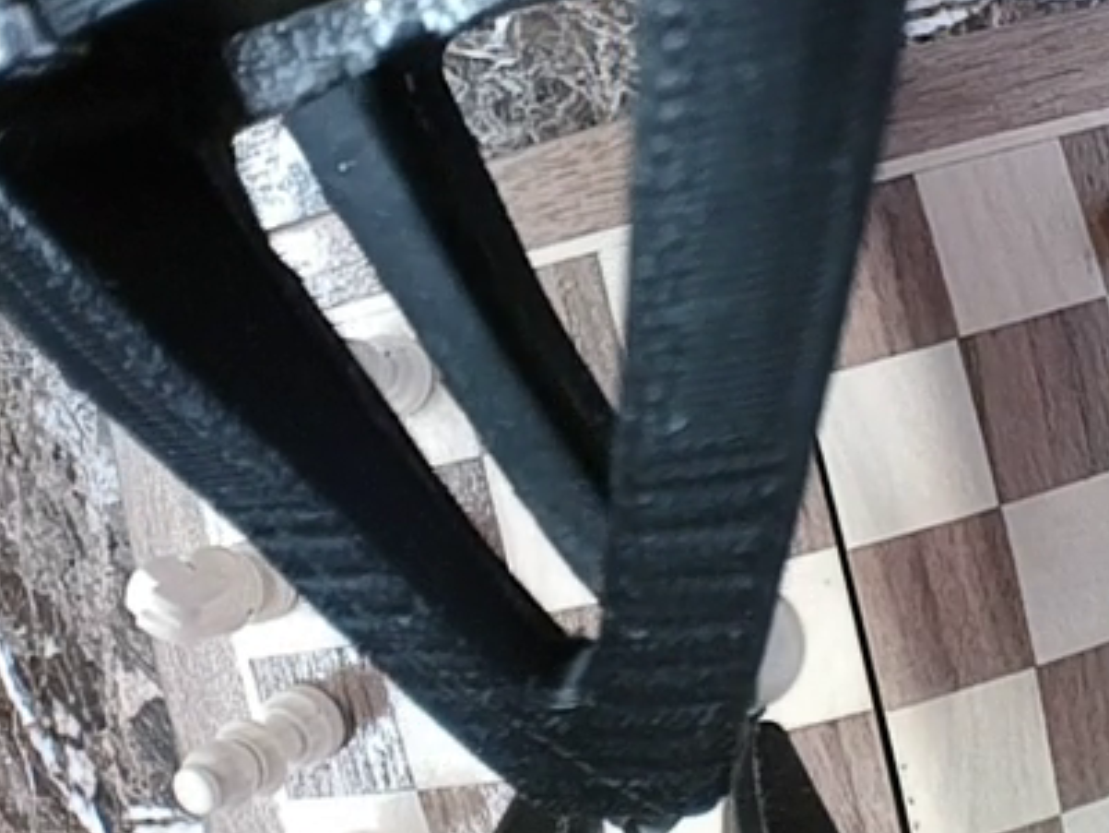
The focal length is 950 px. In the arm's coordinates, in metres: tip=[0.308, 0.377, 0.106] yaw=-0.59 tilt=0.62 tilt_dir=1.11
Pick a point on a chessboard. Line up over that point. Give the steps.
Chessboard: pixel (1021, 590)
Where the gripper would land: (700, 640)
Gap right in the picture ≈ 0.056 m
Gap up in the picture ≈ 0.008 m
Picture right, in the arm's axes = (cos(yaw), sin(yaw)) = (cos(-0.59), sin(-0.59)) = (0.831, -0.556)
Picture up, in the arm's axes = (-sin(yaw), cos(yaw)) = (0.556, 0.831)
Move = gap right * picture right + gap up * picture up = 0.056 * (0.831, -0.556) + 0.008 * (0.556, 0.831) = (0.051, -0.024) m
Target = tip + move = (0.308, 0.377) + (0.051, -0.024) = (0.359, 0.353) m
Length of the move = sqrt(0.051^2 + (-0.024)^2) = 0.056 m
Lined up before the move (within 0.02 m)? 0.056 >= 0.02, so no
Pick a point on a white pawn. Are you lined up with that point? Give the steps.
White pawn: pixel (302, 729)
Where the gripper would land: (700, 640)
Gap right in the picture ≈ -0.073 m
Gap up in the picture ≈ -0.020 m
Picture right, in the arm's axes = (cos(yaw), sin(yaw)) = (cos(-0.59), sin(-0.59)) = (0.831, -0.556)
Picture up, in the arm's axes = (-sin(yaw), cos(yaw)) = (0.556, 0.831)
Move = gap right * picture right + gap up * picture up = -0.073 * (0.831, -0.556) + (-0.020) * (0.556, 0.831) = (-0.072, 0.024) m
Target = tip + move = (0.308, 0.377) + (-0.072, 0.024) = (0.236, 0.401) m
Length of the move = sqrt((-0.072)^2 + 0.024^2) = 0.076 m
Lined up (within 0.02 m)? 0.076 >= 0.02, so no
